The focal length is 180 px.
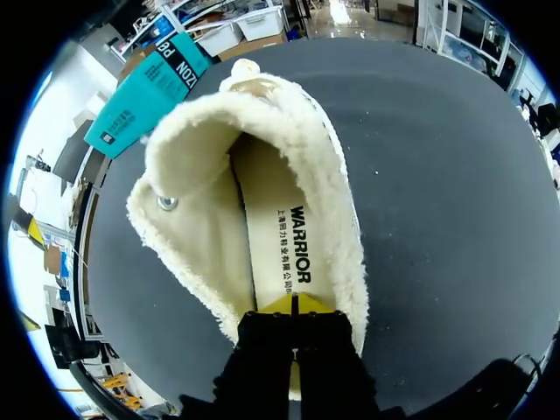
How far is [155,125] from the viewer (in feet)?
0.910

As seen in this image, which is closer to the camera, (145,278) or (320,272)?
(320,272)

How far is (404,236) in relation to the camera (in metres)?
0.123

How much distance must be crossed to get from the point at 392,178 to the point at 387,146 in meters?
0.034

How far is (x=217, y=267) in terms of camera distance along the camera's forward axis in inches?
3.50

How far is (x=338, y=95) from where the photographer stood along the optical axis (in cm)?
17.4

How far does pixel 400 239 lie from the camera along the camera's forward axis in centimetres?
12.4

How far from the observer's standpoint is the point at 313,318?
7.1 cm

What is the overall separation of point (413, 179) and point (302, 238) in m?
0.112

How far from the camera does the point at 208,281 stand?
0.078 m

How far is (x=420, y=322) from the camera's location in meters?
0.102

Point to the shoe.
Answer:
[197,220]

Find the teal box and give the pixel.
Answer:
[150, 87]

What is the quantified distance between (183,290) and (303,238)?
0.461 ft

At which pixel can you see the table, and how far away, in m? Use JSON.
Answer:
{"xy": [429, 167], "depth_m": 0.130}

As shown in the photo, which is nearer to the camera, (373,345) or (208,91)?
(373,345)

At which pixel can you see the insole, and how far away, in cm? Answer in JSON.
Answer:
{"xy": [276, 237], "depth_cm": 11.4}

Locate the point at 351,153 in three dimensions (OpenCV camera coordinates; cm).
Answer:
(5.4, -6.2, 15.1)

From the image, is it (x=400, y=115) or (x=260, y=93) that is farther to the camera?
(x=400, y=115)

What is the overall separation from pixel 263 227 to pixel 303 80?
0.215 meters

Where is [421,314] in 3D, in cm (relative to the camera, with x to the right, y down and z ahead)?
(10.1, 7.2, 10.4)
